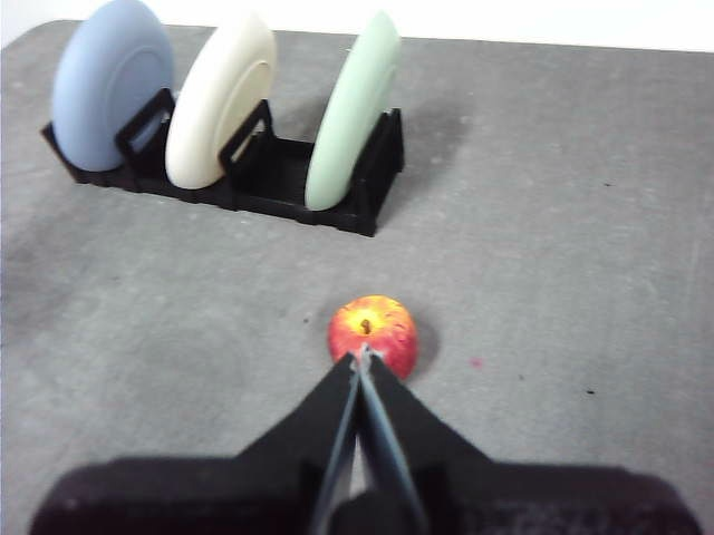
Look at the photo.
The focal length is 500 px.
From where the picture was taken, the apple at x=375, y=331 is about 38.2 centimeters away.
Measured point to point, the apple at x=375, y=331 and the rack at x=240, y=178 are 28.3 centimeters apart.
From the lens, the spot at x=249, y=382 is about 43.4 centimeters away.
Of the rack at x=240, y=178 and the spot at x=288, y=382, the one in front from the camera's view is the spot at x=288, y=382.
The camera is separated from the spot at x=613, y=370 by 40.4 centimeters.
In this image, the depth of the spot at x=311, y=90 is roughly 70.9 centimeters.
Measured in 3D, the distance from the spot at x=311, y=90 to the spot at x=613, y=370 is 52.7 centimeters.
